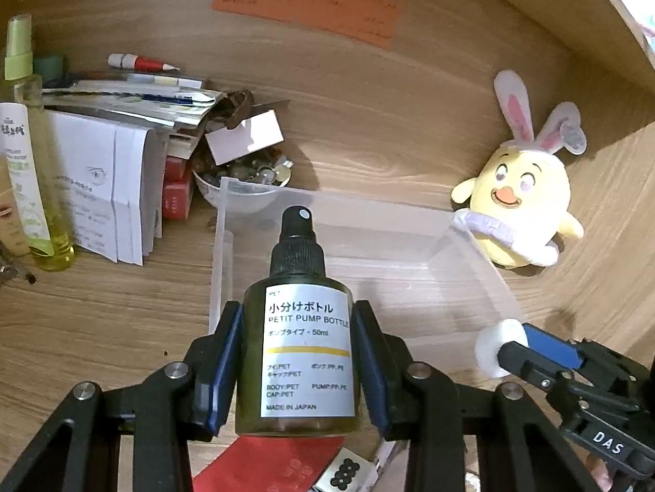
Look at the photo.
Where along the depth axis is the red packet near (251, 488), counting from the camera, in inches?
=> Estimated at 5.2in.
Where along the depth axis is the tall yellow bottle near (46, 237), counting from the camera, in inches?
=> Estimated at 8.1in.
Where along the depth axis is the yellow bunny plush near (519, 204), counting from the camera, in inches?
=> Estimated at 13.4in.
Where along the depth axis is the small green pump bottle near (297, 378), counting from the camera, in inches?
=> Estimated at 3.1in.
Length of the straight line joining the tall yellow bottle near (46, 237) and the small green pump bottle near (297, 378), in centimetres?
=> ~24.9cm
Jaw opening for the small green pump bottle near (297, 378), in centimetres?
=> Approximately 3.3cm.
